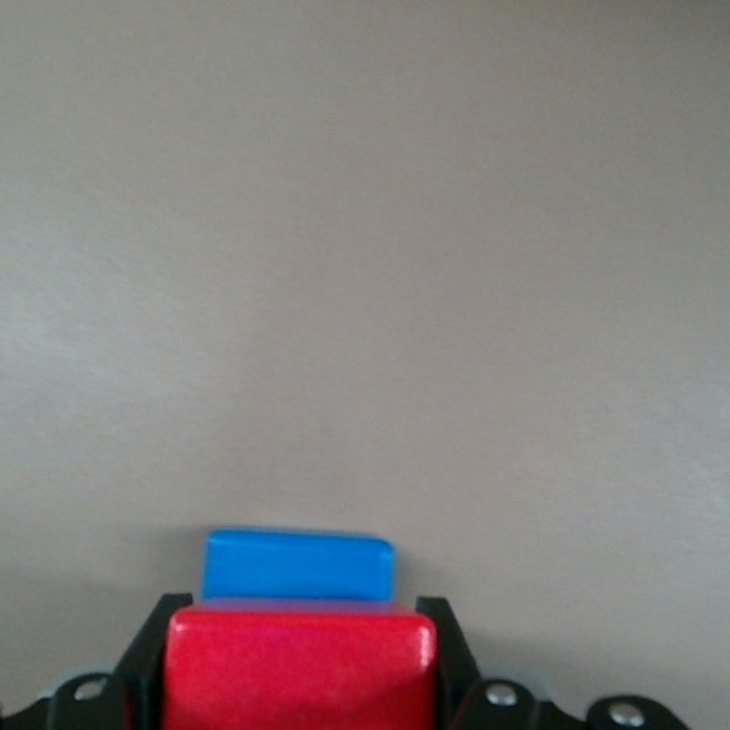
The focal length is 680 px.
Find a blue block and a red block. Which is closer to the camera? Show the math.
Blue block: pixel (248, 561), depth ≈ 18.0 cm
Red block: pixel (299, 701), depth ≈ 12.6 cm
Comparison: 12.6 < 18.0
Closer to the camera: red block
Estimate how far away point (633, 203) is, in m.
0.251
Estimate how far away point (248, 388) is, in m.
0.231
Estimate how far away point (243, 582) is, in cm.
17.9
